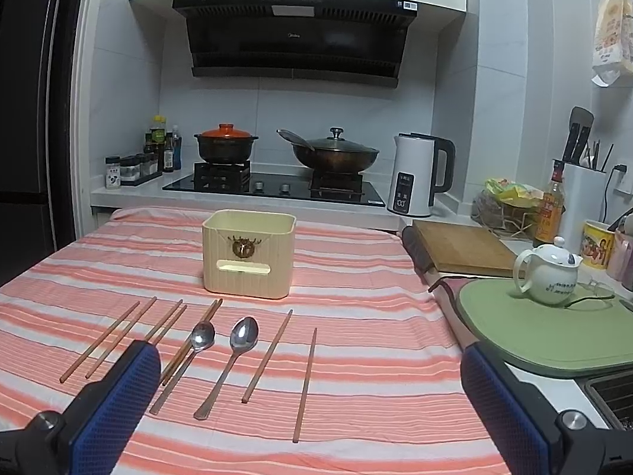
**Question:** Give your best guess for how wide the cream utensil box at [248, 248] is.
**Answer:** approx. 162 millimetres

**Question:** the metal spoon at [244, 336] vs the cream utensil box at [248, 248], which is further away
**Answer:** the cream utensil box

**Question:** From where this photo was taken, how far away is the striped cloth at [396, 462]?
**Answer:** approx. 314 millimetres

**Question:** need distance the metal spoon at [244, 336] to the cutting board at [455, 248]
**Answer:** approx. 494 millimetres

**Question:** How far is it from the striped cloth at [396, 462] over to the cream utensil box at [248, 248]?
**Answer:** approx. 418 millimetres

